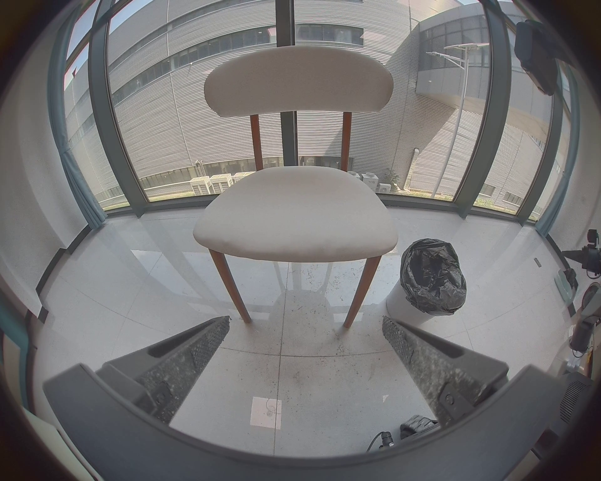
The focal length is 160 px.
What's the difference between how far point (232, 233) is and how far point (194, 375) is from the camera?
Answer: approx. 205 millimeters
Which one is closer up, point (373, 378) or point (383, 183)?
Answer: point (373, 378)
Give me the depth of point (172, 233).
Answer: approx. 922 millimeters
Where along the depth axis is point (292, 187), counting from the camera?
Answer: approx. 374 millimeters
